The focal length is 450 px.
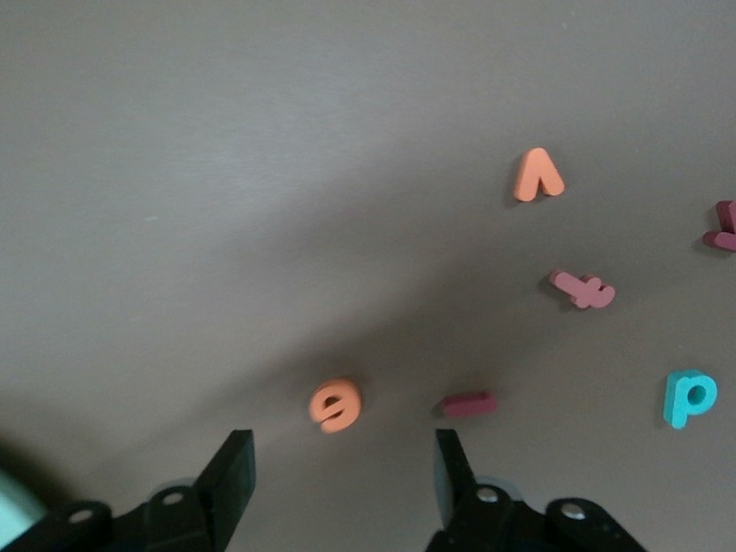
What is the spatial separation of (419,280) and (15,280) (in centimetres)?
19.9

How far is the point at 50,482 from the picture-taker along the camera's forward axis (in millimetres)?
238

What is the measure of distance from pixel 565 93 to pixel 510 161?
0.041 metres

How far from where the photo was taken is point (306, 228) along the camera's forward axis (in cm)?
21.9

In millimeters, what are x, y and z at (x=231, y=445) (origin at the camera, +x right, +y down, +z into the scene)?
(-45, 53, 143)

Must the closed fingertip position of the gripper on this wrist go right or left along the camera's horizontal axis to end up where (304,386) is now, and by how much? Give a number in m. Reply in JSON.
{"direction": "left", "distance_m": 0.025}

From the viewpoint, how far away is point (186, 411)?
23.5 centimetres

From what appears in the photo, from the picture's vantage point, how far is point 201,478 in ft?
0.402

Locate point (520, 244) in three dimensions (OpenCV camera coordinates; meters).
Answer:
(0.076, -0.019, 0.227)

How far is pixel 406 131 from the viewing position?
213mm

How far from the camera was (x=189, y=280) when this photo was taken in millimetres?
221

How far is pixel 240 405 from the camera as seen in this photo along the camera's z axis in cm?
23.7

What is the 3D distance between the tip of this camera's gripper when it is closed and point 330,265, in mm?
93

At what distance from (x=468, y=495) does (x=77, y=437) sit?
22.0 centimetres

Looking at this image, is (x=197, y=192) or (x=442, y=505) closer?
(x=442, y=505)

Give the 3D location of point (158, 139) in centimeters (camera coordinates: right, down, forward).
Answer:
(-10.0, -6.6, 20.7)

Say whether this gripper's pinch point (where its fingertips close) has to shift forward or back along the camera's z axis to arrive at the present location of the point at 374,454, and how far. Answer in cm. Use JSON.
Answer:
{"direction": "forward", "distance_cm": 8.3}

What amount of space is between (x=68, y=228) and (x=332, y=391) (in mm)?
152

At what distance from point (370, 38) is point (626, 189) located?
0.146 m

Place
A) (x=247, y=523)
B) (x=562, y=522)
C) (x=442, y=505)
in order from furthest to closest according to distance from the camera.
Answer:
(x=247, y=523) → (x=442, y=505) → (x=562, y=522)

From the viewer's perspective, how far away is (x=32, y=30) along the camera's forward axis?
0.640 feet

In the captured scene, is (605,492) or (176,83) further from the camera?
(605,492)

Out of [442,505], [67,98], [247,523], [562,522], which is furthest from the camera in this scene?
[247,523]

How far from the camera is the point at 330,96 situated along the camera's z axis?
0.681ft

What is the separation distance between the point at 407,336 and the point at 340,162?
0.094 meters

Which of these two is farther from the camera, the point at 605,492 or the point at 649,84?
the point at 605,492

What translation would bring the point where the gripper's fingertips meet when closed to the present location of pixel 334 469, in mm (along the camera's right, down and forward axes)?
(-11, 43, 83)
